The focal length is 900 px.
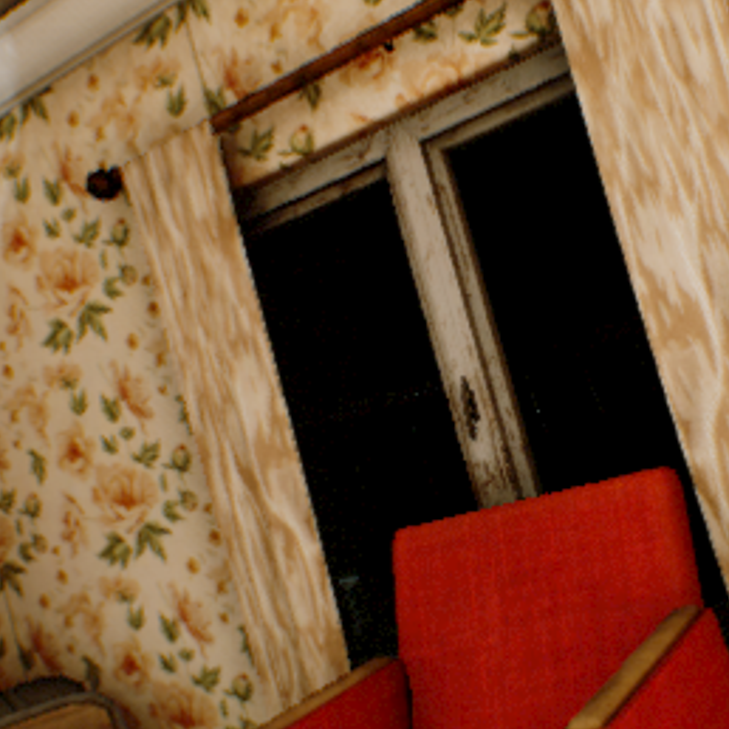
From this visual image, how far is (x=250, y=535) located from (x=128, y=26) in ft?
5.62

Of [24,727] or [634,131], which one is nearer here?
[634,131]

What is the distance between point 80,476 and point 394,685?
170cm

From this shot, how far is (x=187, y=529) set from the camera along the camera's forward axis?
325 centimetres

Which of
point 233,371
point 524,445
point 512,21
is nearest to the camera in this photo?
point 512,21

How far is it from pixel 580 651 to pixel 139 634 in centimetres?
189

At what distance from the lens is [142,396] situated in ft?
10.9

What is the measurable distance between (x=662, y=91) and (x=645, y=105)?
5 cm

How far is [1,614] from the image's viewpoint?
12.7 ft

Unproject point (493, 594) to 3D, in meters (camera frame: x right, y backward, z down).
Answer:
(0.34, -2.29, 0.60)

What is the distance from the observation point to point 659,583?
201cm

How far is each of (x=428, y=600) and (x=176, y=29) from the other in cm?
201

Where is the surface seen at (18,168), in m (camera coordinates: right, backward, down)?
(-1.23, -3.62, -0.71)

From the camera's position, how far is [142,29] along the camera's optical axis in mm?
3218

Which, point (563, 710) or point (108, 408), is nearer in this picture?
point (563, 710)

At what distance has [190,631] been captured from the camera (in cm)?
328

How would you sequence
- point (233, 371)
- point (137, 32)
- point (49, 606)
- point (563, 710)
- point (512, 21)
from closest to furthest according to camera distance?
point (563, 710) < point (512, 21) < point (233, 371) < point (137, 32) < point (49, 606)

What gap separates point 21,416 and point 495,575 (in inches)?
85.6

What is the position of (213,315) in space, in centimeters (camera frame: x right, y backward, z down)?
(-44, -293, -15)

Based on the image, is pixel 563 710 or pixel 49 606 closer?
pixel 563 710

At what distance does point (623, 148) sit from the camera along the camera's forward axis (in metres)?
2.15

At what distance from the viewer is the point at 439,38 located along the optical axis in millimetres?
2574

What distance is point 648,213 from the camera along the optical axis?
2.12 m
